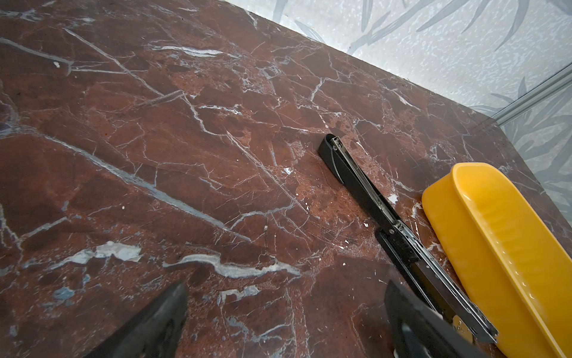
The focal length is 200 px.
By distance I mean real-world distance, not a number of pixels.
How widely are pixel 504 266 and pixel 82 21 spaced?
1.913ft

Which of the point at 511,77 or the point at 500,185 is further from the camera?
the point at 511,77

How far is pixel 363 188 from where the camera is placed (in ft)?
0.853

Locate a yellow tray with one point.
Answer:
[495,236]

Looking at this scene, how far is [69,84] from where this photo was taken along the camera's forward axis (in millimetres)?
216

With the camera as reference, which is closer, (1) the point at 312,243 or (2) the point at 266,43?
(1) the point at 312,243

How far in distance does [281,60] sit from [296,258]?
1.094ft

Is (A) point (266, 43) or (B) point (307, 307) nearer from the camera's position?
(B) point (307, 307)

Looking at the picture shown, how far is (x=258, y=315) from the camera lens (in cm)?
17.8

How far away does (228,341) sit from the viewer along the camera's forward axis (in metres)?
0.162

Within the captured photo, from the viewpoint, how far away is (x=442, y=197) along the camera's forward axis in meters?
0.287

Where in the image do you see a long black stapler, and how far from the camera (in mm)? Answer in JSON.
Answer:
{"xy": [371, 198], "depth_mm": 258}

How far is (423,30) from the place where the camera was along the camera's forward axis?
1.627 feet

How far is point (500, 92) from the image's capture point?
633 mm

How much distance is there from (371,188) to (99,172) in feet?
0.981

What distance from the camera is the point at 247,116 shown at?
0.931 feet

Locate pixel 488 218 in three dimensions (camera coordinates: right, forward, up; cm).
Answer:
(35.8, 35.2, -6.6)

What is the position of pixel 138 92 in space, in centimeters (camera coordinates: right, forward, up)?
(-17.5, 24.1, 9.6)

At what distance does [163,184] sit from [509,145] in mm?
900
